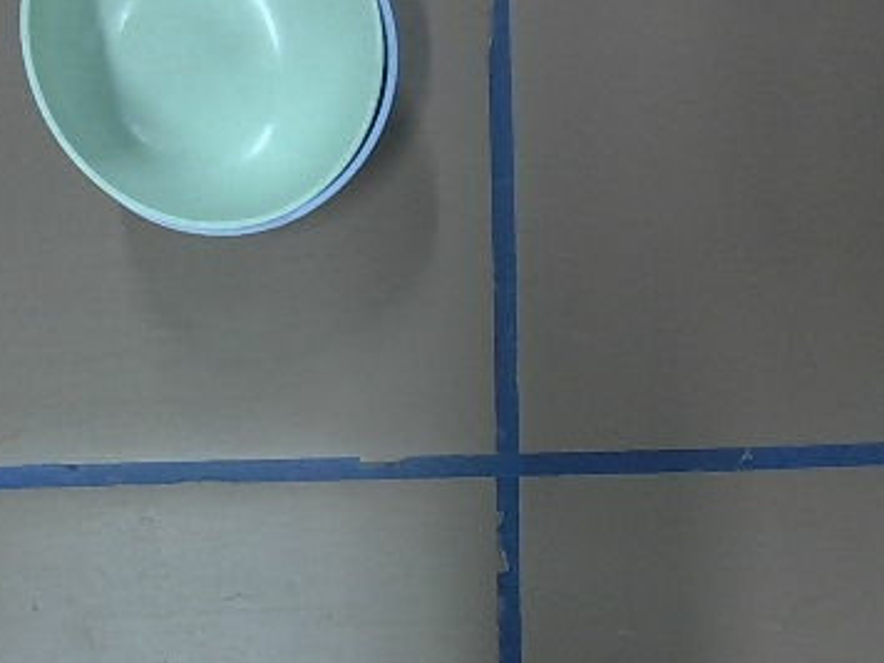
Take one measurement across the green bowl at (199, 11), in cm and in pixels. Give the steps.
Actual size ~ 13.8 cm
Edge pixels: (23, 53), (383, 53)
Size in the image = 383 - 23 = 360 px
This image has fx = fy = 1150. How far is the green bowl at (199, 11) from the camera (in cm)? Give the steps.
Depth = focal length * actual size / size in the image = 1150 * 13.8 / 360 = 44.1 cm
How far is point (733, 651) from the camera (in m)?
0.503
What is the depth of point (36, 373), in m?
0.512
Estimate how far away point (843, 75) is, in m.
0.491
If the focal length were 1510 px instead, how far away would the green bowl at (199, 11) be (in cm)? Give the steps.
Depth = focal length * actual size / size in the image = 1510 * 13.8 / 360 = 57.9 cm
